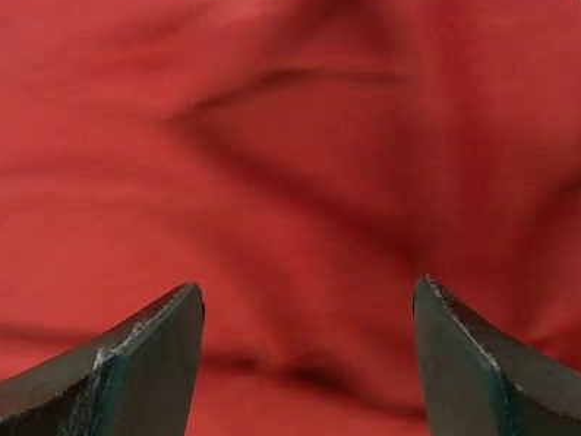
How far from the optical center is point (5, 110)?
23.2 centimetres

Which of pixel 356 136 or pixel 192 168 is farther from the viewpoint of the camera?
pixel 192 168

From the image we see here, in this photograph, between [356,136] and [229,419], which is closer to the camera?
[356,136]

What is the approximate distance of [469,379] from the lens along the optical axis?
0.297 ft

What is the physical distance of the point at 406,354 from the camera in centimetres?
20.7

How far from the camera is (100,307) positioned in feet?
0.812

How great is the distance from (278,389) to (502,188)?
11.8 centimetres

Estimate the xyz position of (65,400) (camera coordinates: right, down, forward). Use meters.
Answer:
(-0.029, 0.024, 0.077)

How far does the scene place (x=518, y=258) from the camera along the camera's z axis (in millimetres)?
177

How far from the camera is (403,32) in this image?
0.173m

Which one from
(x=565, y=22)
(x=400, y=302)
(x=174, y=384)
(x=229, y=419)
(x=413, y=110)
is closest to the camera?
(x=174, y=384)

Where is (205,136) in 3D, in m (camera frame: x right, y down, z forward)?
(-0.030, -0.029, 0.207)

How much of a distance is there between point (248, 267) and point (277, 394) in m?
0.055

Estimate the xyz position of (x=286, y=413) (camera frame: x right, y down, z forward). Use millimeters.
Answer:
(-2, 78, 232)

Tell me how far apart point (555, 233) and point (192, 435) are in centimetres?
17.0

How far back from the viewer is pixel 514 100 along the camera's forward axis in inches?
6.52

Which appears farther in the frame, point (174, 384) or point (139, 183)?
point (139, 183)

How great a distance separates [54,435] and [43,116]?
0.181 meters

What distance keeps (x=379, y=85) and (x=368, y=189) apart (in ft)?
0.113

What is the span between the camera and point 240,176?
0.207 metres

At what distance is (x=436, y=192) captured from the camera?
0.601 ft

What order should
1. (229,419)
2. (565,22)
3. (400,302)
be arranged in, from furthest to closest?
1. (229,419)
2. (400,302)
3. (565,22)

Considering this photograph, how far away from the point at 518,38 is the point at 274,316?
0.412 feet
